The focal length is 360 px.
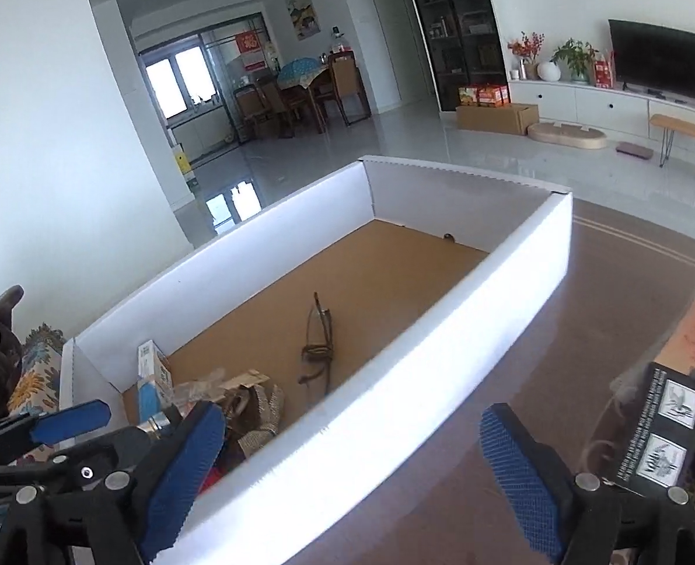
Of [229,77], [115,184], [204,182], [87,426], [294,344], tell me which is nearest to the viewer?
[87,426]

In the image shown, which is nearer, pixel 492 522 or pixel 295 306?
pixel 492 522

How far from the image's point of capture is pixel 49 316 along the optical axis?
1.525m

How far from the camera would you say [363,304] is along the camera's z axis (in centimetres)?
38.1

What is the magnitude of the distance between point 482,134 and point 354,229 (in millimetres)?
2603

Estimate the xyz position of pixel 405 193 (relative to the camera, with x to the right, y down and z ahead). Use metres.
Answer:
(0.077, -0.120, 0.470)

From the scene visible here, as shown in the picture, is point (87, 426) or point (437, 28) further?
point (437, 28)

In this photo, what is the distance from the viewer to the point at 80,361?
0.307 m

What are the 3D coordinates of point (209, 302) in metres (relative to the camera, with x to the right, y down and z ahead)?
(-0.168, 0.022, 0.414)

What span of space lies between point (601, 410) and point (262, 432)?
26.6 centimetres

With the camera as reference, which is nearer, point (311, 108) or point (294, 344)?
point (294, 344)

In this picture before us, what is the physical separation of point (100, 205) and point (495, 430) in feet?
6.797

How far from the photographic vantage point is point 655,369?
182 millimetres

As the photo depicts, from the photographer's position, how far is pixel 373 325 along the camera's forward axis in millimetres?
350

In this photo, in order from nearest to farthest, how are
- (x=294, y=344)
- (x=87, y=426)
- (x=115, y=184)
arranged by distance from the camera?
(x=87, y=426)
(x=294, y=344)
(x=115, y=184)

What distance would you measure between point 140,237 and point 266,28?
15.795 feet

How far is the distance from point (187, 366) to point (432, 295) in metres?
0.285

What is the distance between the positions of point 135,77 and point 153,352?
136.94 inches

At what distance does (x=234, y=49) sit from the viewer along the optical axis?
177.92 inches

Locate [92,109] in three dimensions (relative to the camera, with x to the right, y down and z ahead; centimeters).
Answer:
(-131.9, -93.2, 136.3)

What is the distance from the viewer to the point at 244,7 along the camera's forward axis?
4.300 m

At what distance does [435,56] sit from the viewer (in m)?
2.985

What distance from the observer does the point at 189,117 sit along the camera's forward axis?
15.113 feet
